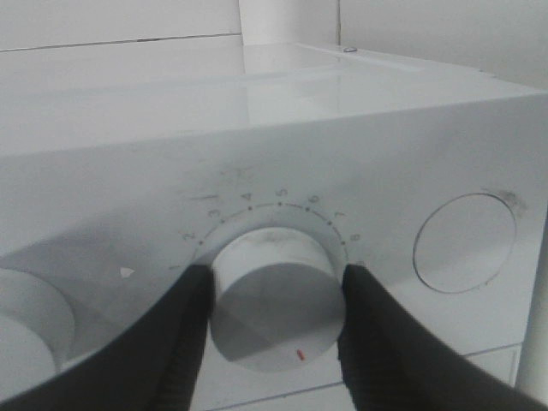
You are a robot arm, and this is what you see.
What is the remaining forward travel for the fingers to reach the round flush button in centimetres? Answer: 1.3 cm ahead.
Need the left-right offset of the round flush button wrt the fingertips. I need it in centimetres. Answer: Maybe 5.7 cm to the right.
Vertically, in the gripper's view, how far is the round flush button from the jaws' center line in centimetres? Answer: The round flush button is 1.1 cm up.
